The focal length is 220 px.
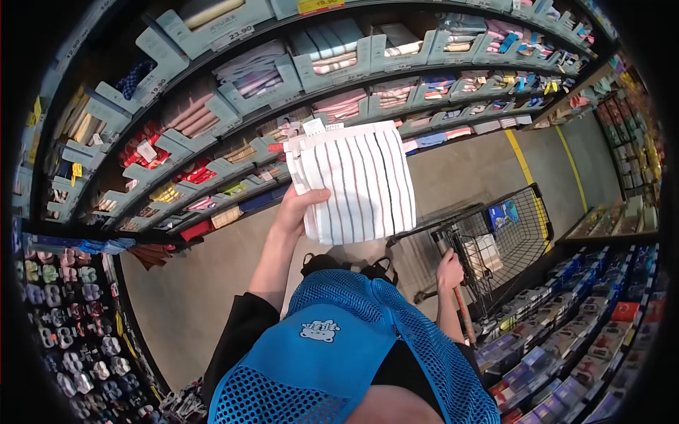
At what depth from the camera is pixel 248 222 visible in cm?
165.6

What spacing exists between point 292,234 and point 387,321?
22.2cm

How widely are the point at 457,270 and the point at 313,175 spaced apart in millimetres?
519

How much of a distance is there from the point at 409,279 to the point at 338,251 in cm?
53.2

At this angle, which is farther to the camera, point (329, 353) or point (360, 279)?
point (360, 279)

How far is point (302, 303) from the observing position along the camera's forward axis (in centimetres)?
46.5

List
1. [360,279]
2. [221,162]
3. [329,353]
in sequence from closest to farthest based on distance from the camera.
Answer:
[329,353] < [360,279] < [221,162]

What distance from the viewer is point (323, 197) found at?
0.32 m

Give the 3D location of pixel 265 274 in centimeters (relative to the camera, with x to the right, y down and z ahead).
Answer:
(-14.0, 9.7, 36.5)

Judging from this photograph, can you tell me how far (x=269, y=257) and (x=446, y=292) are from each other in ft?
1.56

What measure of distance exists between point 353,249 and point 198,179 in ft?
3.53

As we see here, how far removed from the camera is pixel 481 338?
58.1 centimetres

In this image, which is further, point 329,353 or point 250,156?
point 250,156

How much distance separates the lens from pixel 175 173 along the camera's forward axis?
632mm

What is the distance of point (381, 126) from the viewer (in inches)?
12.10

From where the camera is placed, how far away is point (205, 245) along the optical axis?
1622 mm

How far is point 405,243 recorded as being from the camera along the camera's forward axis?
1.49 meters

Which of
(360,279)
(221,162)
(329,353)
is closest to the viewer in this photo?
(329,353)

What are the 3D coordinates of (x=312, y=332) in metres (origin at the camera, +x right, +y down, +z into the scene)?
(-0.040, 0.147, 0.254)

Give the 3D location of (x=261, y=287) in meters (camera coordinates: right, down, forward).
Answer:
(-0.151, 0.125, 0.367)

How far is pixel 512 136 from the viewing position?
4.869 ft

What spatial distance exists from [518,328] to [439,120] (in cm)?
136.9
